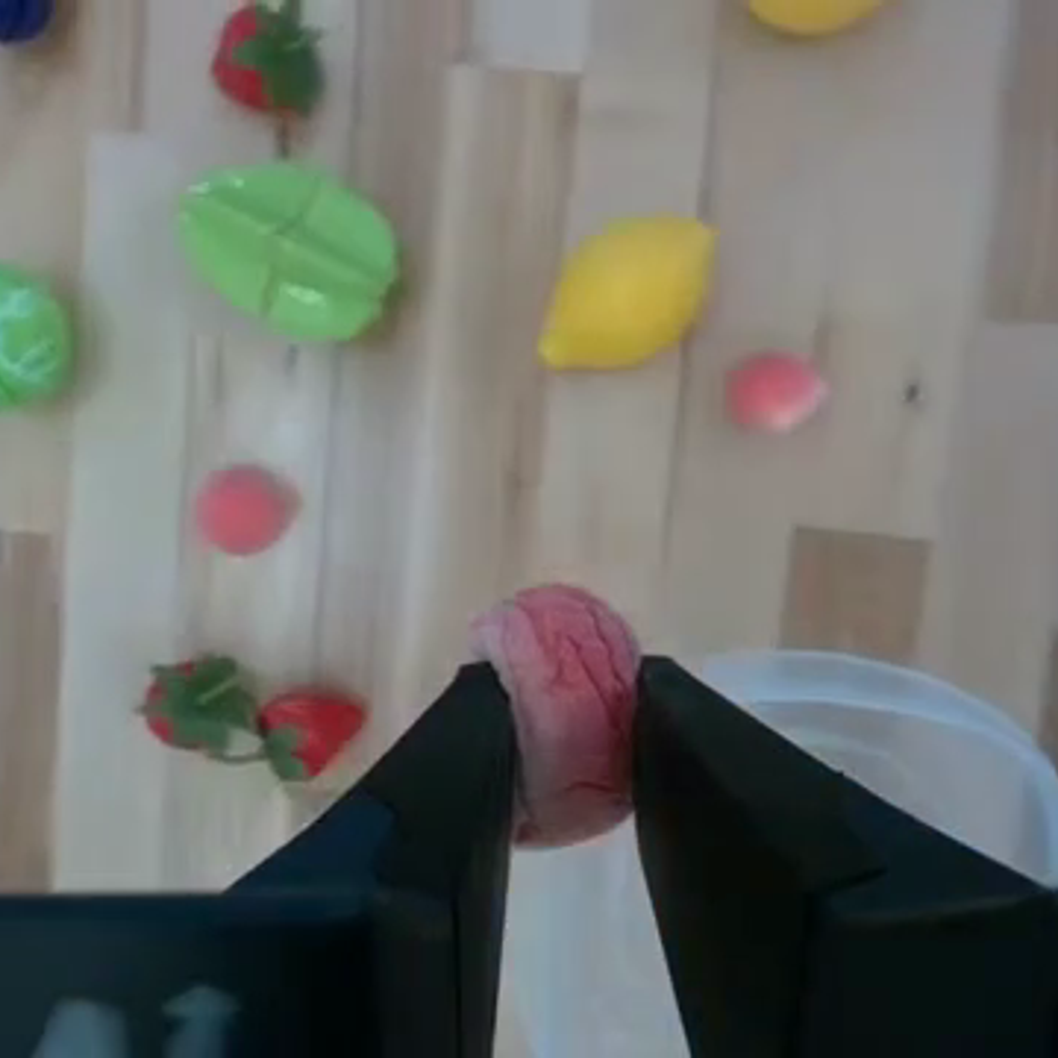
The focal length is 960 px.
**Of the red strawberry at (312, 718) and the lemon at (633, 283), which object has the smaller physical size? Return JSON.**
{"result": "red strawberry"}

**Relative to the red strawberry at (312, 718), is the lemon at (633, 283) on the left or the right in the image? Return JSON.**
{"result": "right"}

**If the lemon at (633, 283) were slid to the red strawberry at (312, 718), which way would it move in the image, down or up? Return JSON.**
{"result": "down"}

